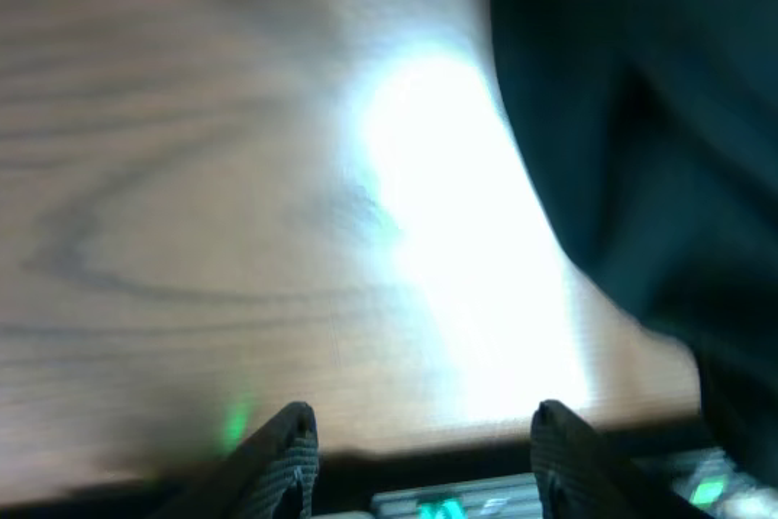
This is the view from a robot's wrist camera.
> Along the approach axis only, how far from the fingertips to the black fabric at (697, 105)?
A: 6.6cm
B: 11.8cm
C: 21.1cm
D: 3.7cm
A
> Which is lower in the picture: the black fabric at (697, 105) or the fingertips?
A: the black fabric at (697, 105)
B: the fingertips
B
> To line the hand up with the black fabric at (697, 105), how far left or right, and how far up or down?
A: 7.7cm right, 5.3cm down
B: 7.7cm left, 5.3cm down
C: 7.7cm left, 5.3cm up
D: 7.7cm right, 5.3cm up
D
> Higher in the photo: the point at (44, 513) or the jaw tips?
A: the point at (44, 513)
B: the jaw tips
B
